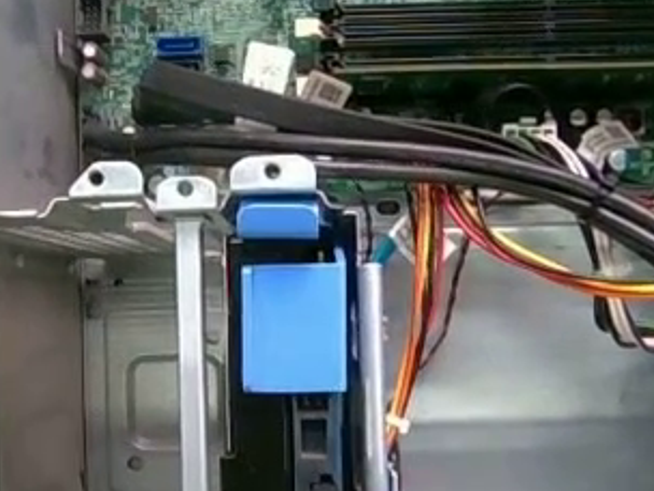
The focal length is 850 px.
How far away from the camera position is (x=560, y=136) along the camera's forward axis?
12.11 inches

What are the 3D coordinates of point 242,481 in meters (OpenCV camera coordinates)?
(-0.018, 0.049, 0.173)

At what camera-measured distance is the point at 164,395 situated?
321 millimetres

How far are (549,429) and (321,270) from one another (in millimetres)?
187

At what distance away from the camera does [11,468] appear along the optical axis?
0.753 feet

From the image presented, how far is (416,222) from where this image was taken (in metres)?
0.256

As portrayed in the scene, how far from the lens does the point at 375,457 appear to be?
17.9 centimetres

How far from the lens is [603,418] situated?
32.6 cm

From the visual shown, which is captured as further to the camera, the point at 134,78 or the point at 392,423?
the point at 134,78

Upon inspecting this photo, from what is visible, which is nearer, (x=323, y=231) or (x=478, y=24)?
(x=323, y=231)

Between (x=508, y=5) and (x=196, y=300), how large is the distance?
19.2 cm

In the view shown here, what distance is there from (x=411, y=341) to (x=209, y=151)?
0.264 feet

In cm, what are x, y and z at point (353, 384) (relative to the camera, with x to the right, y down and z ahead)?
(0.6, 3.0, 18.1)

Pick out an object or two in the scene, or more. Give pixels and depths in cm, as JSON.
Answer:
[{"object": "disk", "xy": [300, 429], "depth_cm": 17.5}]

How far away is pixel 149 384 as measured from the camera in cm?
32.2

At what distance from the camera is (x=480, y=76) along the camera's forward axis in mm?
288

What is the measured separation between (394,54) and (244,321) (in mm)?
172
